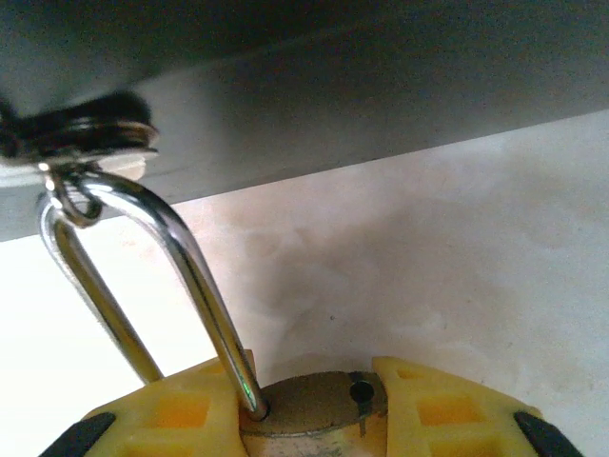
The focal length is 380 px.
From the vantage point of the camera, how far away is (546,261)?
0.295 feet

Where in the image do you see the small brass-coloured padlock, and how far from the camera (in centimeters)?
[314,407], 7.5 centimeters

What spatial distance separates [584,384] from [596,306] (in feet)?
0.062

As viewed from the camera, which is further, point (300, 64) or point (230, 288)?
point (230, 288)

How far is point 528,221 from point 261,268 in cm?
6.8

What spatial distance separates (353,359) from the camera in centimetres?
9.7

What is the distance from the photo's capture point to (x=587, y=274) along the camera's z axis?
0.088 m

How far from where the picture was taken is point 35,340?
113 mm

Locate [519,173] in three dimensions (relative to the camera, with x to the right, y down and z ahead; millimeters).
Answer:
(52, -14, 91)

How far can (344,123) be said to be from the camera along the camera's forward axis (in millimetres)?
63

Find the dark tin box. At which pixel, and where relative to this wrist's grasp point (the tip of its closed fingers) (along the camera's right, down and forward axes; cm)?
[362,86], offset (0.7, -5.5, -4.2)

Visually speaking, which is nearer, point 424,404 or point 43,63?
point 43,63

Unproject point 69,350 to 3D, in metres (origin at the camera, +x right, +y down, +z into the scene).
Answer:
(-0.070, 0.035, 0.111)

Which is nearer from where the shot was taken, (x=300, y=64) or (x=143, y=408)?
(x=300, y=64)

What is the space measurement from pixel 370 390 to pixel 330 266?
1.26 inches

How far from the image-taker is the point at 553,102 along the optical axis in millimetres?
72

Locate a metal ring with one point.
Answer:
[71,206]

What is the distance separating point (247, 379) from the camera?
7.2cm

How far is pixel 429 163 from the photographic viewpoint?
94mm

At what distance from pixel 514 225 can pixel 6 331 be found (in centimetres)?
14.9
